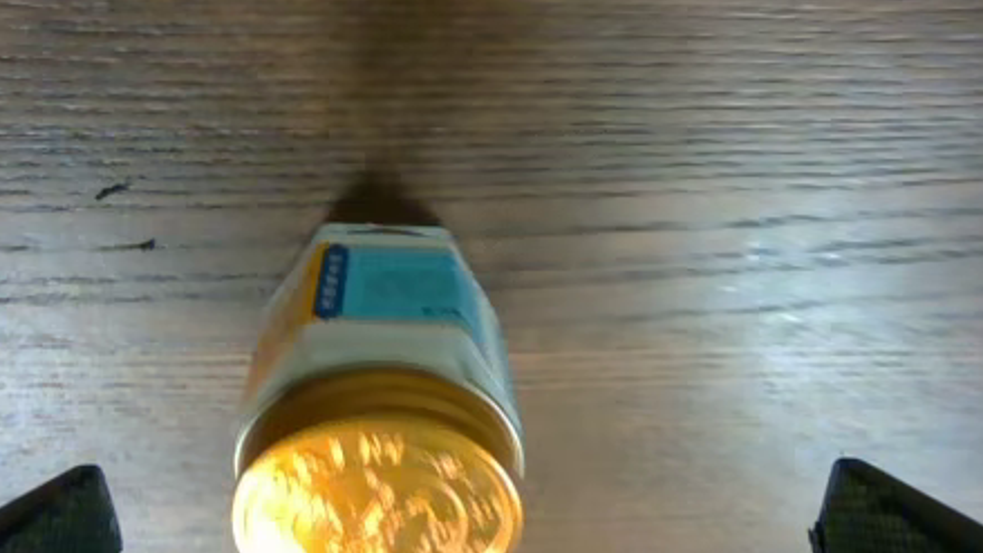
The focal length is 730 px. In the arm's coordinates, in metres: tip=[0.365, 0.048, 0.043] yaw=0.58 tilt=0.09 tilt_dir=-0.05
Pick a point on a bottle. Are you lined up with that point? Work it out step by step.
Bottle: pixel (379, 426)
Going straight down, the gripper lands at: (468, 502)
Gap right in the image ≈ -0.011 m
Gap up in the image ≈ 0.012 m
Image right, in the arm's axes = (cos(yaw), sin(yaw)) = (cos(0.58), sin(0.58)) = (0.836, 0.548)
Image up, in the arm's axes = (-sin(yaw), cos(yaw)) = (-0.548, 0.836)
Move = gap right × image right + gap up × image up = -0.011 × (0.836, 0.548) + 0.012 × (-0.548, 0.836) = (-0.016, 0.004) m
Target = tip + move = (0.365, 0.048) + (-0.016, 0.004) = (0.349, 0.052) m
Length of the move = √((-0.016)² + 0.004²) = 0.016 m
Lined up (within 0.02 m)? 0.016 < 0.02, so yes
